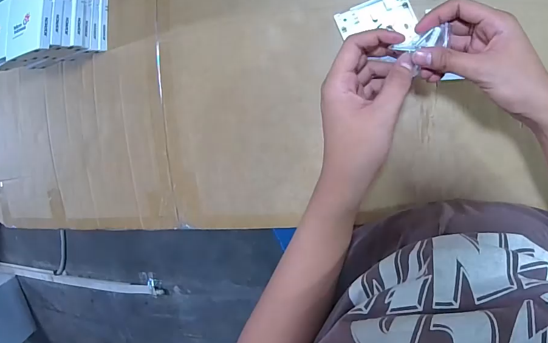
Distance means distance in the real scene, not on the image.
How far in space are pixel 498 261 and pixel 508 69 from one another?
16.4cm

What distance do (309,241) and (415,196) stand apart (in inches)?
6.49

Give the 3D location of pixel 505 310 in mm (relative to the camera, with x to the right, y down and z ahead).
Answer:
(163, 103, 220)

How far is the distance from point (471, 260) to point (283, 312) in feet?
0.64

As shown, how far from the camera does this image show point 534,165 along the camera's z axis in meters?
0.38

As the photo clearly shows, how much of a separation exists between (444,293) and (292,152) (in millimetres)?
262

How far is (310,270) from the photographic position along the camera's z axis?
1.164ft

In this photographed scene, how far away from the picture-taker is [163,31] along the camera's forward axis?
1.608 feet

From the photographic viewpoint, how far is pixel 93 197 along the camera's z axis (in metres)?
0.59

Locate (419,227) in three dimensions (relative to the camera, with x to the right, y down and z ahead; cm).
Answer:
(14.4, 5.6, 35.0)

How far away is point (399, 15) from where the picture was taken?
0.39m

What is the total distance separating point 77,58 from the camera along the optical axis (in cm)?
54.1

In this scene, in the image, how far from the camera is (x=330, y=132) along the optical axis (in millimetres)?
330

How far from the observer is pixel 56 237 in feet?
5.53

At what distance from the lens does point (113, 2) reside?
1.652 ft

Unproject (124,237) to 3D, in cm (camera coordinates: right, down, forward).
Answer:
(-67.8, 27.4, 155.3)
